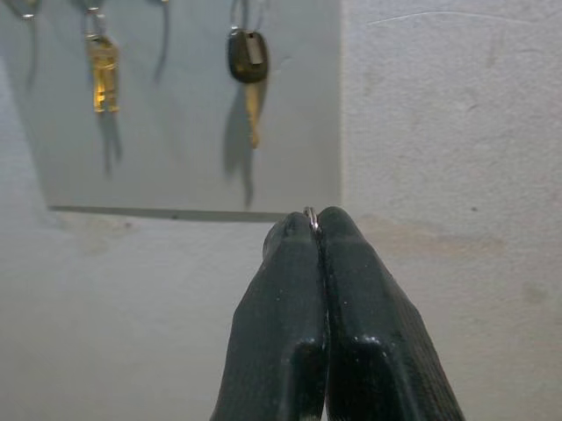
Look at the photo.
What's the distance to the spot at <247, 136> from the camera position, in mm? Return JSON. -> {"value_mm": 274}
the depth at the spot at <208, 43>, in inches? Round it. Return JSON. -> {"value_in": 10}
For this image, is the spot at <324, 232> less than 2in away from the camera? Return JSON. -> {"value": false}
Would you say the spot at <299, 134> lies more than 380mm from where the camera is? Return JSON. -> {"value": false}
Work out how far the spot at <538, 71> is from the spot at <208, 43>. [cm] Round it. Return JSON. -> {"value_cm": 22}
